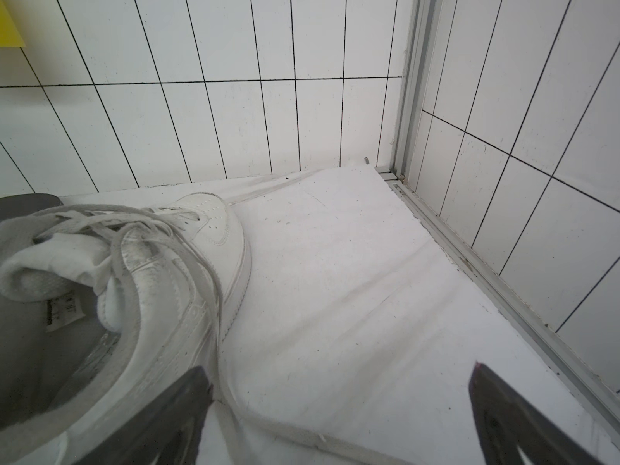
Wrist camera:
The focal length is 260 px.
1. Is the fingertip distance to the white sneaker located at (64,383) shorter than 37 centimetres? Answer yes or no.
Yes
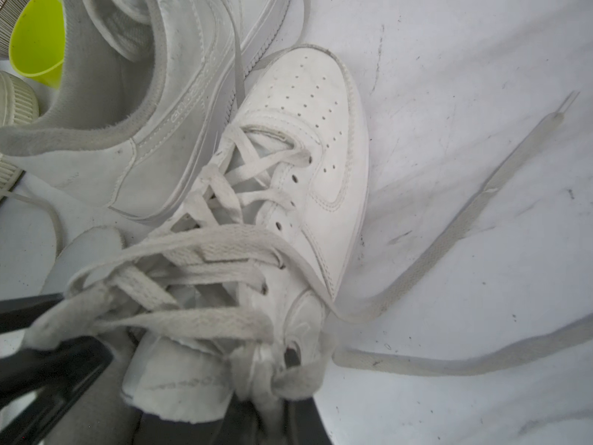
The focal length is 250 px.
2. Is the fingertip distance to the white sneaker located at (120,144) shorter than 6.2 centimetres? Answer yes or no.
No
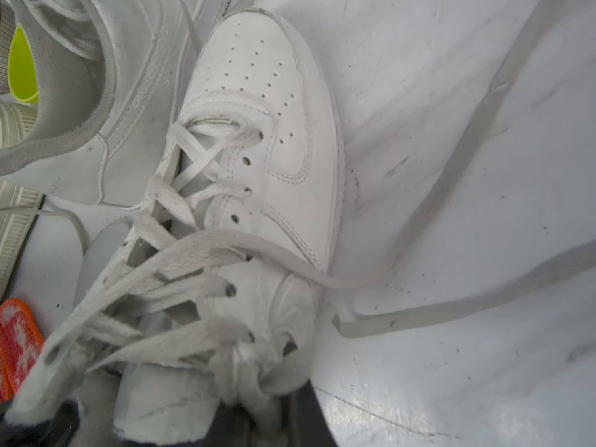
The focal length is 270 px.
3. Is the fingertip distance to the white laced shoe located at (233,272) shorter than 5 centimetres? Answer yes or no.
Yes
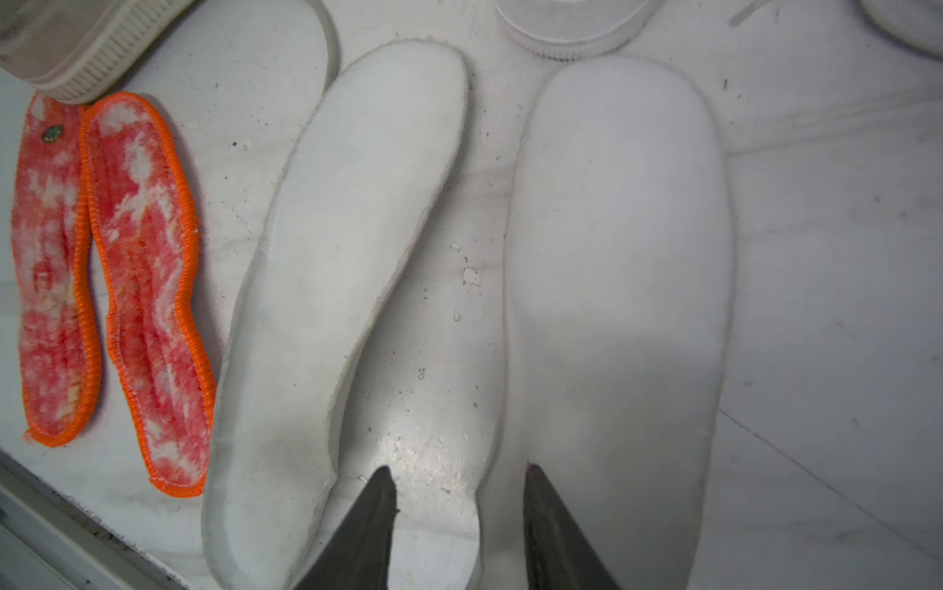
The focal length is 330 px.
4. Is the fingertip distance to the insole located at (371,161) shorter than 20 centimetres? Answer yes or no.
Yes
